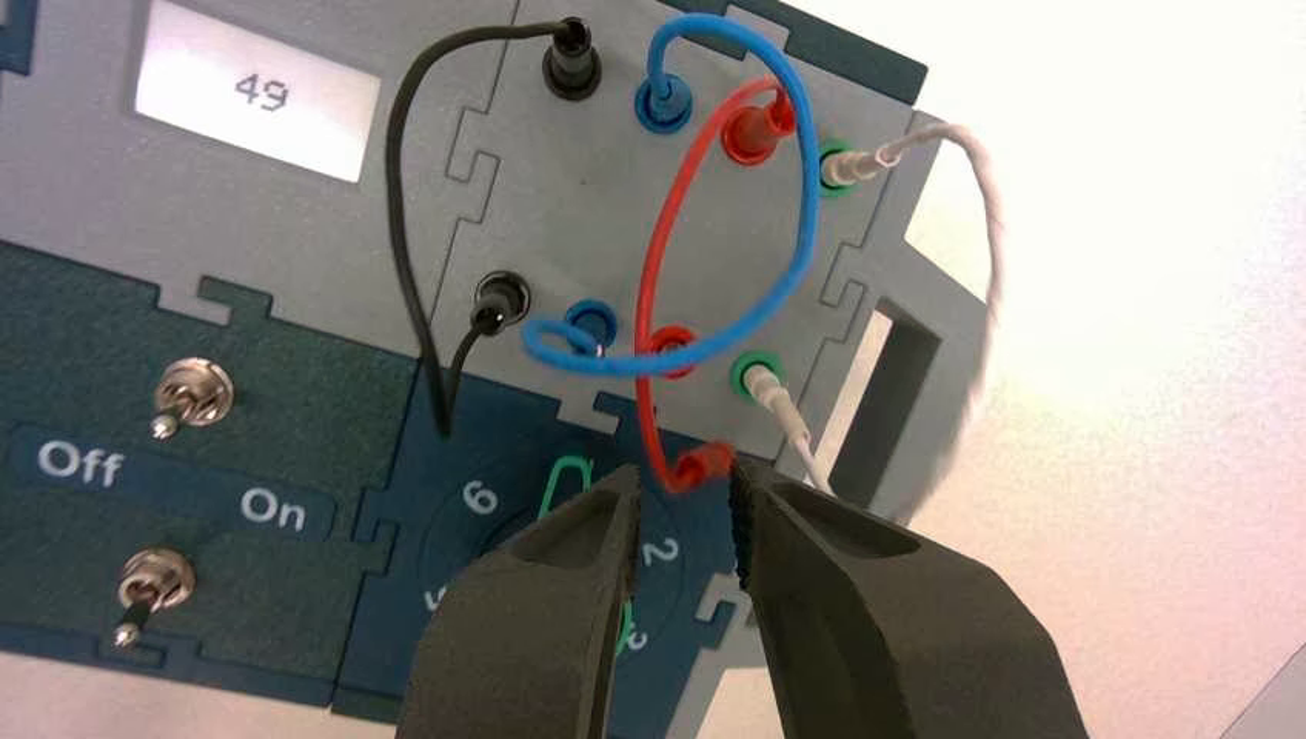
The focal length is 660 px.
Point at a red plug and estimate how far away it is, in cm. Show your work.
Location: (755, 130)
Opposite edges: (747, 106), (771, 154)
Apparent span = √((771 − 747)² + (154 − 106)²) = 54 px
Physical span ≈ 1.3 cm
Distance = focal length × physical span ÷ apparent span = 660 × 1.3 ÷ 54 = 15.9 cm
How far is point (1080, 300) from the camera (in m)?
0.278
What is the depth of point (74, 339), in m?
0.155
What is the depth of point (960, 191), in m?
0.259
